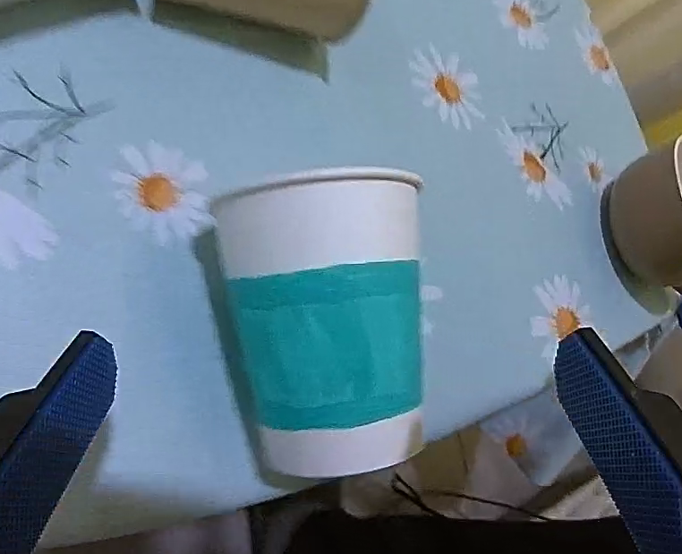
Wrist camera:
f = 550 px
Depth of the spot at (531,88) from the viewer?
roughly 349 mm
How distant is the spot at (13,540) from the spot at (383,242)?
roughly 125 mm
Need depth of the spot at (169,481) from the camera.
roughly 179 mm
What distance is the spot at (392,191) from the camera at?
roughly 164 mm
